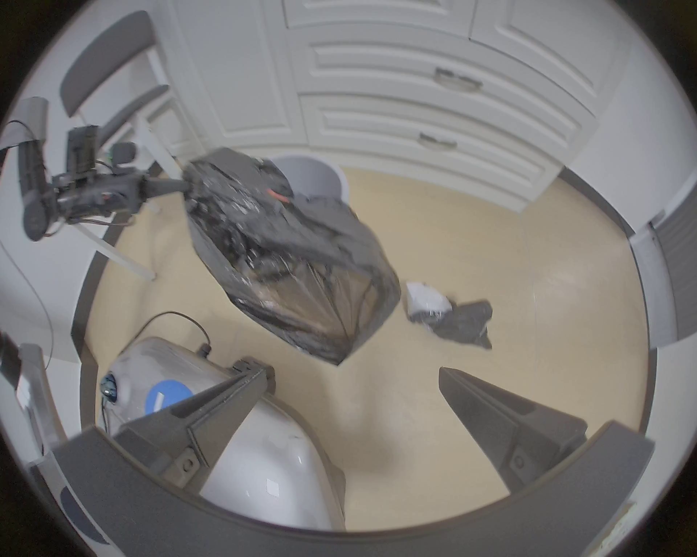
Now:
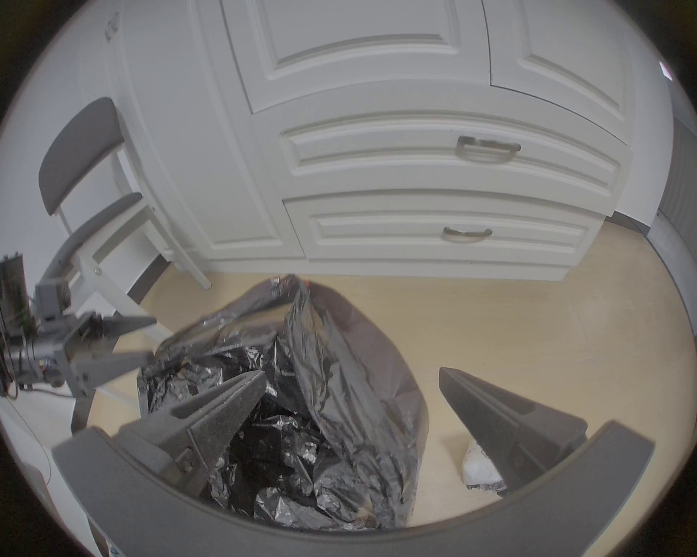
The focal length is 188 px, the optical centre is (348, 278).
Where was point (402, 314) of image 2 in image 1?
[379, 195]
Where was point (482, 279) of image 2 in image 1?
[449, 187]
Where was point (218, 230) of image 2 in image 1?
[234, 118]
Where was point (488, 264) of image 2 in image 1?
[454, 174]
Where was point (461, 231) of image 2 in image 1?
[433, 138]
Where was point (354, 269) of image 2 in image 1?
[346, 159]
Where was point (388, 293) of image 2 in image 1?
[371, 181]
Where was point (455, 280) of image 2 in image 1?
[427, 182]
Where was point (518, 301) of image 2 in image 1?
[475, 210]
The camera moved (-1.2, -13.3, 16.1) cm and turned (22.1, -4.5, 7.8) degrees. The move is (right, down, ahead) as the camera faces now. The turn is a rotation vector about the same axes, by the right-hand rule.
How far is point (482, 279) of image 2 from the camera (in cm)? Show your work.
In image 1: (449, 187)
Lens distortion: too large to triangulate
Estimated depth ≈ 46.3 cm
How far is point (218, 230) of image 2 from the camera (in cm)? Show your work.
In image 1: (234, 118)
Lens distortion: too large to triangulate
Estimated depth ≈ 49.2 cm
